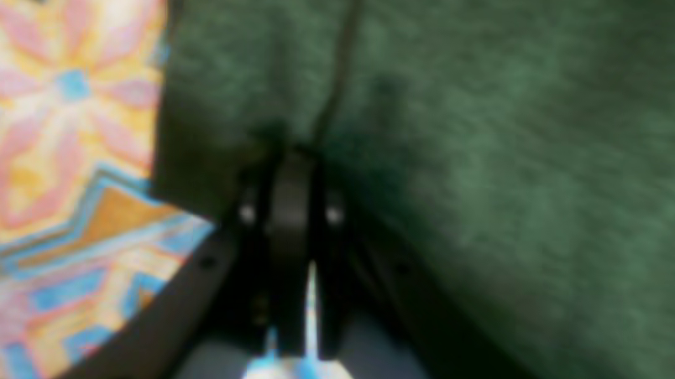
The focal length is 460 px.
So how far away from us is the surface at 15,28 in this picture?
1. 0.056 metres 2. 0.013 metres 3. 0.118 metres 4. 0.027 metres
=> 3
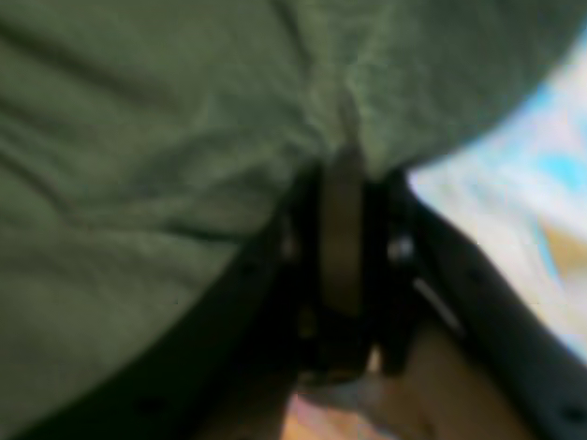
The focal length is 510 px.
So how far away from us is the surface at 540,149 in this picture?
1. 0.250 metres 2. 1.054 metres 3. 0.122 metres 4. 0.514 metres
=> 3
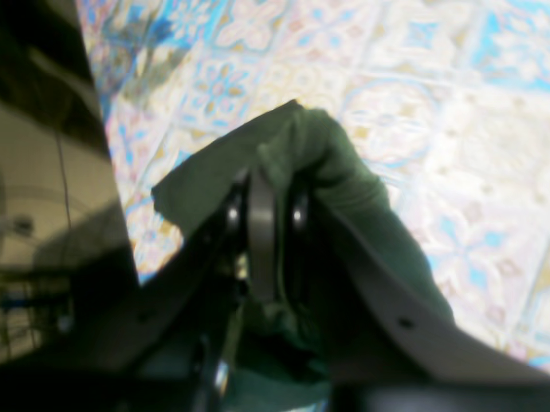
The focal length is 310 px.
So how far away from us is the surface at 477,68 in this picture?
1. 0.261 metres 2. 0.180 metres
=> 1
